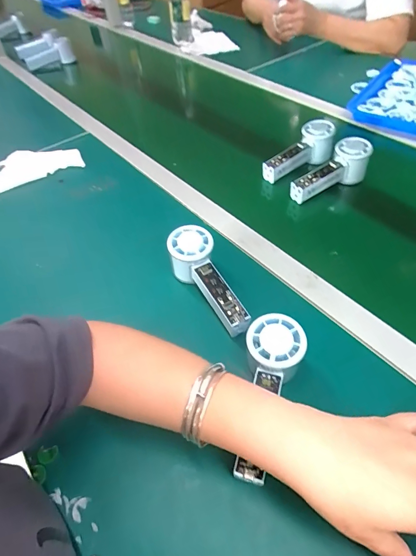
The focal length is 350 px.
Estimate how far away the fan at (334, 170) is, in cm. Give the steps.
Endpoints: (299, 204), (370, 142)
Actual size ≈ 16.3 cm
Apparent size = √((370 - 299)² + (204 - 142)²) = 94 px
Distance from the camera = focal length × actual size / apparent size = 350 × 16.3 / 94 = 60.7 cm
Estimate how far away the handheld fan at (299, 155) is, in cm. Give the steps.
Endpoints: (271, 184), (334, 124)
Actual size ≈ 16.1 cm
Apparent size = √((334 - 271)² + (184 - 124)²) = 87 px
Distance from the camera = focal length × actual size / apparent size = 350 × 16.1 / 87 = 64.8 cm
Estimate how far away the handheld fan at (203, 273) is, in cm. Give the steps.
Endpoints: (179, 226), (233, 338)
Actual size ≈ 15.6 cm
Apparent size = √((233 - 179)² + (338 - 226)²) = 124 px
Distance from the camera = focal length × actual size / apparent size = 350 × 15.6 / 124 = 44.0 cm
